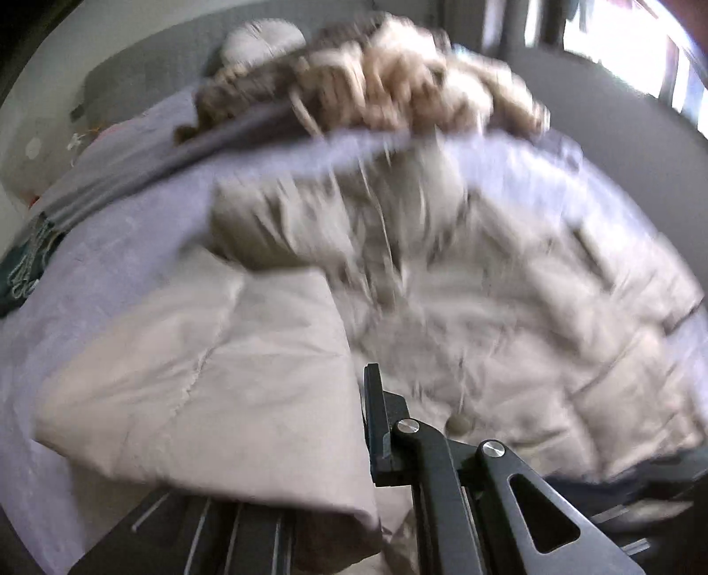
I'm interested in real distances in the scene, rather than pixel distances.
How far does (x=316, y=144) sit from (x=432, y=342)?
14.77 inches

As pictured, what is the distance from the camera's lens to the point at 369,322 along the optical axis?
186mm

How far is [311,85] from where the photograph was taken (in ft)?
1.100

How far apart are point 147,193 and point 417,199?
16.84 inches

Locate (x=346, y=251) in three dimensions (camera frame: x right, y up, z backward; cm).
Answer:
(-0.6, 3.4, -19.9)

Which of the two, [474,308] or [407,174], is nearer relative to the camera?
[474,308]

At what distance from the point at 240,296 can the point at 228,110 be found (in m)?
0.372

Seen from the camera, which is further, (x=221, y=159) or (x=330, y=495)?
(x=221, y=159)

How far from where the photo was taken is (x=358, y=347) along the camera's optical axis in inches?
6.86

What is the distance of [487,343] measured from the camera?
6.72 inches

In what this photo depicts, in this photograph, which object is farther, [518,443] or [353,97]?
[353,97]

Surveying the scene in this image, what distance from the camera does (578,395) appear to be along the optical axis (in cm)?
13.2

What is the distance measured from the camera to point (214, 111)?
1.094 feet

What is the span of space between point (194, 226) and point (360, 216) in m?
0.201

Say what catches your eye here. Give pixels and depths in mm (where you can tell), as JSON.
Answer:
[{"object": "lavender bed", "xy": [110, 247]}, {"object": "tan knitted blanket", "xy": [376, 84], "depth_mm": 355}, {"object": "large beige quilted puffer coat", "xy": [509, 335], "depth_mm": 173}, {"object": "round cushion", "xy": [260, 40]}, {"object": "grey throw", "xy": [154, 169], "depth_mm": 341}, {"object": "dark green folded cloth", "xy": [21, 275]}]

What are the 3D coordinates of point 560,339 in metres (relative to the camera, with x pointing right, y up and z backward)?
(0.158, -0.031, -0.163)

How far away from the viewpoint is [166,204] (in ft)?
0.995

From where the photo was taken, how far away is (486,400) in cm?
14.5
